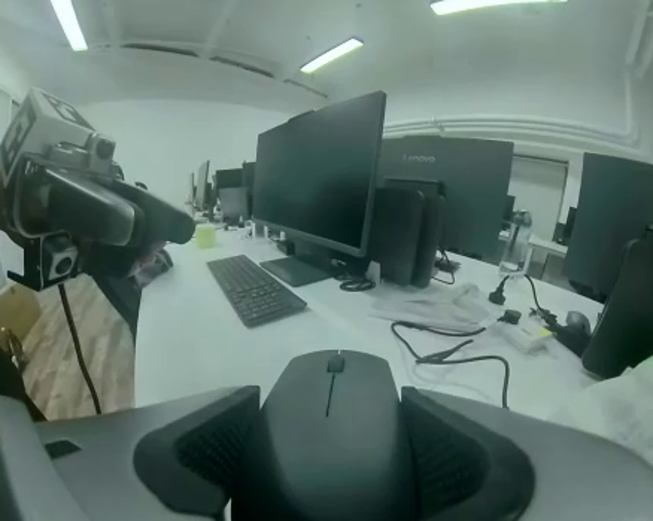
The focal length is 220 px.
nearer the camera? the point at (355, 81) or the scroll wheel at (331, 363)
the scroll wheel at (331, 363)

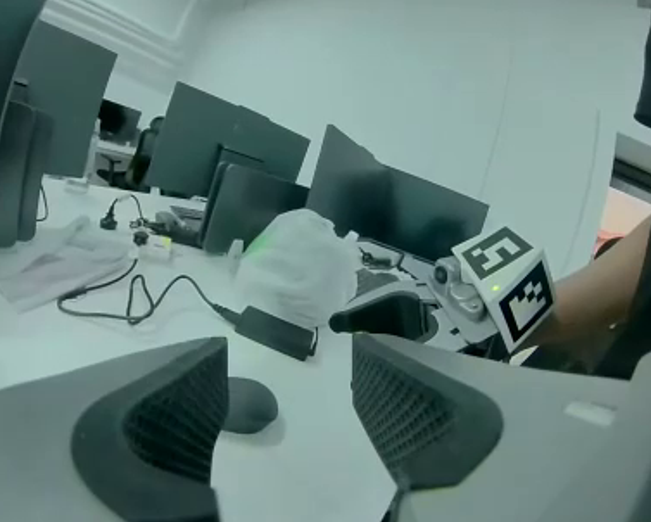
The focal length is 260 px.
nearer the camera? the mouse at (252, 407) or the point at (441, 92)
the mouse at (252, 407)

